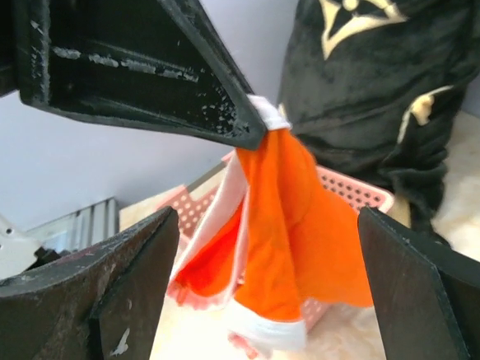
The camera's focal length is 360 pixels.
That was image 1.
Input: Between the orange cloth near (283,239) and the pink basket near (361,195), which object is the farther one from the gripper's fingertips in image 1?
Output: The pink basket.
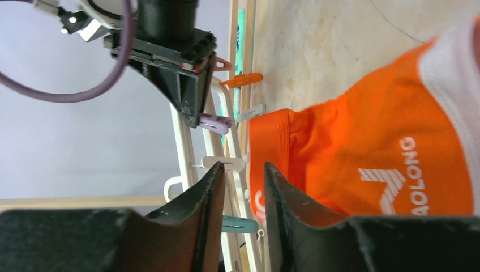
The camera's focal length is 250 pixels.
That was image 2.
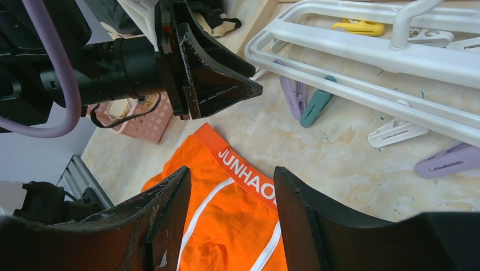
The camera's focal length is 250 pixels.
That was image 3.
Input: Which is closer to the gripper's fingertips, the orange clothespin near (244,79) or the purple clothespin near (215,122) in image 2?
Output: The purple clothespin.
